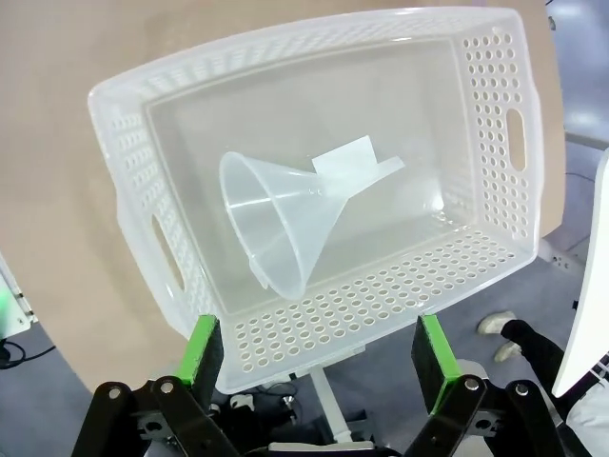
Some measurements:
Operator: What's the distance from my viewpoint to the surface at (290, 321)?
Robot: I'd estimate 27.5 centimeters.
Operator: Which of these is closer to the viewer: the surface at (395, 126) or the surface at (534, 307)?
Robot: The surface at (395, 126) is the nearer one.
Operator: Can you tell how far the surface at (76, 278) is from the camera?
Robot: 24.1 centimeters.
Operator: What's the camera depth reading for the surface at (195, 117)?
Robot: Estimated at 22.8 centimeters.
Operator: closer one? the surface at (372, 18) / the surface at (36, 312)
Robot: Pretty sure it's the surface at (372, 18).
